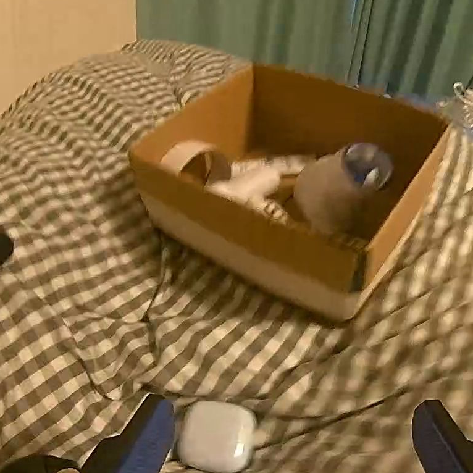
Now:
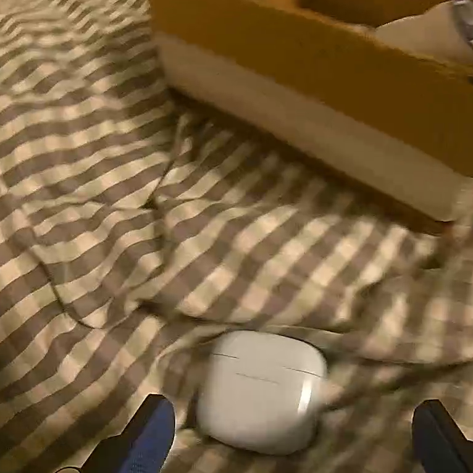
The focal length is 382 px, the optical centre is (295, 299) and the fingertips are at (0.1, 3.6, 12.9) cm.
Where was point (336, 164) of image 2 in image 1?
[267, 286]
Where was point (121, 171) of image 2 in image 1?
[125, 295]
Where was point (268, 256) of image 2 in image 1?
[219, 355]
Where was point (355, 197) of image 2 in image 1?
[284, 307]
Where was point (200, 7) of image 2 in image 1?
[162, 181]
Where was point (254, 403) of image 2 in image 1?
[211, 444]
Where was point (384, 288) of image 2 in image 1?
[296, 370]
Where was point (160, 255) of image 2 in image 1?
[153, 355]
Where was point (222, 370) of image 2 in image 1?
[192, 425]
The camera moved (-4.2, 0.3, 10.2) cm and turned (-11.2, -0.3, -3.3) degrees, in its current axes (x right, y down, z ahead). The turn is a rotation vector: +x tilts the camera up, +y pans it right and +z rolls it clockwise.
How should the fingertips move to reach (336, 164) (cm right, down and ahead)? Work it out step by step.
In image 1: (267, 286)
Lens distortion: small
Corrected for the turn = (267, 286) rotated by (11.2, 0.3, 3.3) degrees = (271, 208)
Shift in x = 271 − 336 = -65 px
Pixels from centre = 271 − 295 = -24 px
Depth = (focal length × move right − pixels from centre × move ahead) / shift = (382 × (-4.2) − (-24) × 10.2) / (-65) = (-1604.4 − (-244.8)) / (-65) = -1359.6 / (-65) = 20.9 cm
Right of the camera ≈ 2.4 cm
Down from the camera ≈ -7.8 cm
Offset = (right, down, depth) − fingertips = (2.4, -7.8, 20.9) − (0.1, 3.6, 12.9) = (2.3, -11.4, 8.0) cm
Between the fingers? no
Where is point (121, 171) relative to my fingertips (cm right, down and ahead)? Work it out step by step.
In image 1: (125, 295)
Lens distortion: too large to triangulate
Estimated depth ≈ 19.3 cm
Right of the camera ≈ -9.9 cm
Down from the camera ≈ -7.3 cm
Offset = (right, down, depth) − fingertips = (-9.9, -7.3, 19.3) − (0.1, 3.6, 12.9) = (-10.0, -10.9, 6.4) cm
Between the fingers? no
